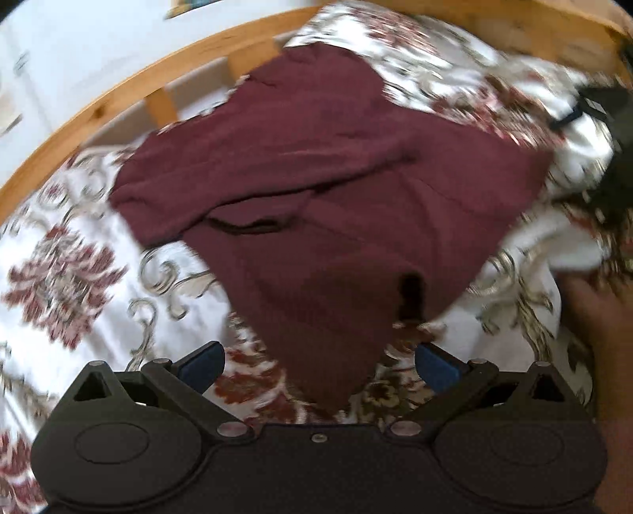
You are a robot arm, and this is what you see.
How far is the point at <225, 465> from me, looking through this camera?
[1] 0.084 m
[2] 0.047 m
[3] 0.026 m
2
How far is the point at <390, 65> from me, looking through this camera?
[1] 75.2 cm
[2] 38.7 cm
2
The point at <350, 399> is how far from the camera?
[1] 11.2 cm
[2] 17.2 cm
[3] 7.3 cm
2
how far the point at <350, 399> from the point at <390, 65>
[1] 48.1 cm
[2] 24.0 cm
1
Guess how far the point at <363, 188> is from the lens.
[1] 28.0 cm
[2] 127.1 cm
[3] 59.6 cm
1
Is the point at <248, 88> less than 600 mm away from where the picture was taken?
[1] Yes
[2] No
1
